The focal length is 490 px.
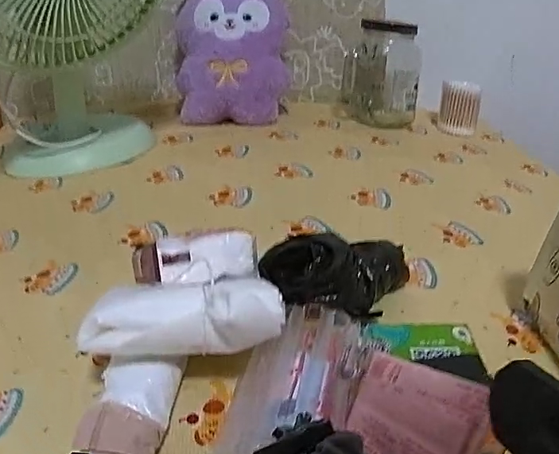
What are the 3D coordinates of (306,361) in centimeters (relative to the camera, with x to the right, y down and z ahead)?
(1.2, 5.7, 20.4)

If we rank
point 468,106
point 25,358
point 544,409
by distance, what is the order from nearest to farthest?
point 544,409 → point 25,358 → point 468,106

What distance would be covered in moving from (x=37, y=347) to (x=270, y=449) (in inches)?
6.48

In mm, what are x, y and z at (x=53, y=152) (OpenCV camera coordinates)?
(-224, -84, 456)

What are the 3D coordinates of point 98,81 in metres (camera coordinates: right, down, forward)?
(-0.251, -0.217, 0.646)

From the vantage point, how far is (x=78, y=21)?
370 millimetres

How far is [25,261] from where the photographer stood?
1.010 feet

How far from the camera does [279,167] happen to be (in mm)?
464

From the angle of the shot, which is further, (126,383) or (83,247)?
(83,247)

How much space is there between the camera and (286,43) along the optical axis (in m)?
0.665

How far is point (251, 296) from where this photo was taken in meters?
0.198

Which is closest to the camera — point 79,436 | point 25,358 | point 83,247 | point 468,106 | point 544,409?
point 544,409

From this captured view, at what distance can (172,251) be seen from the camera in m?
0.227

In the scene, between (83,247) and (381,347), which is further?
(83,247)

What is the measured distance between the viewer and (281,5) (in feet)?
1.914

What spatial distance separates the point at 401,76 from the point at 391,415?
0.522 m

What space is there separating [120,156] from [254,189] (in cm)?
15.7

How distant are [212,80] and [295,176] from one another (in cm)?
20.1

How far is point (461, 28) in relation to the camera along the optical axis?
678 millimetres

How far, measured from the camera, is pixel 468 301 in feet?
0.932

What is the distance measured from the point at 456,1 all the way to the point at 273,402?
0.689m

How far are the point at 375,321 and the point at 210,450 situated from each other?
11.9cm

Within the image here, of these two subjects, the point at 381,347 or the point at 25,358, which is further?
the point at 25,358
